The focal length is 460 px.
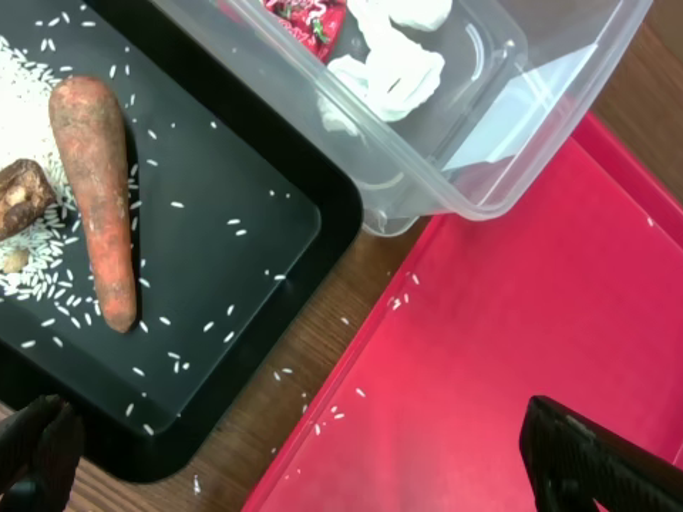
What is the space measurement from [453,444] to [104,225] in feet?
0.828

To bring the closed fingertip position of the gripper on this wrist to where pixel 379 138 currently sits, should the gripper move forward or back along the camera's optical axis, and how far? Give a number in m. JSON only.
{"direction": "forward", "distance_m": 0.097}

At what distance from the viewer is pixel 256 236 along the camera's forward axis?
27.0 cm

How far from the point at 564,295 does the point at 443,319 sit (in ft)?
0.334

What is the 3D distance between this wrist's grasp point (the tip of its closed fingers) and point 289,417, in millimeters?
191

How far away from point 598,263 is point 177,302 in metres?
0.305

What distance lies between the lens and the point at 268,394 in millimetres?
269

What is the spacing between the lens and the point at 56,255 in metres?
0.230

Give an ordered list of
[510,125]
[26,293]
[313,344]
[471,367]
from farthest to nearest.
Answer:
[471,367] > [313,344] > [510,125] > [26,293]

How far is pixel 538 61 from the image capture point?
0.297 meters

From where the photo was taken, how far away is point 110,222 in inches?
8.61

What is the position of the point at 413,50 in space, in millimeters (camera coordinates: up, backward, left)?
(124, -283, -43)

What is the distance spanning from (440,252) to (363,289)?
59 mm

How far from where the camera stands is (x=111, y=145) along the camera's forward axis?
216 mm

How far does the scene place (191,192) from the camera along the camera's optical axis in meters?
0.257

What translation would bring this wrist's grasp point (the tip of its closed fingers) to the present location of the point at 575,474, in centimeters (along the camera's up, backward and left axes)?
(-0.3, 1.4, -4.9)

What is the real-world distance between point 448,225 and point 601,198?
5.34 inches

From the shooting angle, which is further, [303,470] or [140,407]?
[303,470]

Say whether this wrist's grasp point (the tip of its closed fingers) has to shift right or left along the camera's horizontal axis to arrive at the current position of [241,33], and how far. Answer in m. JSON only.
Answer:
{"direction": "left", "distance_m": 0.033}

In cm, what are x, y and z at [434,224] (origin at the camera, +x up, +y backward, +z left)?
(2.1, -30.6, -5.9)

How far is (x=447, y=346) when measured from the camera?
31.2cm

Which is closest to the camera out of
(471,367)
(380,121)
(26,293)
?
(380,121)

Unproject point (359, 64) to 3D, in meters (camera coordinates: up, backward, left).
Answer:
(0.115, -0.278, -0.010)

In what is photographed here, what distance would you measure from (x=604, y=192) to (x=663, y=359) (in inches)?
5.50

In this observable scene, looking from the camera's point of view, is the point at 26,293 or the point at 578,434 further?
the point at 26,293

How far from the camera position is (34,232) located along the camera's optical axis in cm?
22.7

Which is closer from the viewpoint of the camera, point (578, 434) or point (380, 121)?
point (578, 434)
